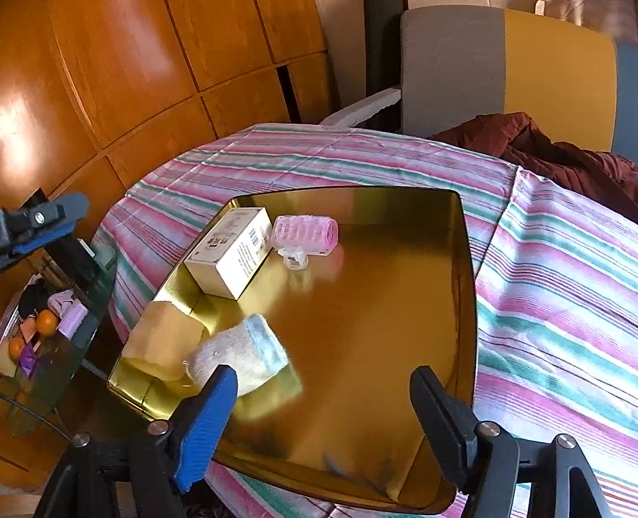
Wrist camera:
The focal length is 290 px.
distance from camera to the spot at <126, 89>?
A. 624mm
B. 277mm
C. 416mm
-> A
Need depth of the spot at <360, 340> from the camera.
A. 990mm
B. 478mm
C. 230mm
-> C
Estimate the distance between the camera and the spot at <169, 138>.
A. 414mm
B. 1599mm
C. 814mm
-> C
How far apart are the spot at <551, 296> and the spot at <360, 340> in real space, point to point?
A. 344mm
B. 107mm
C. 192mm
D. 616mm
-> C
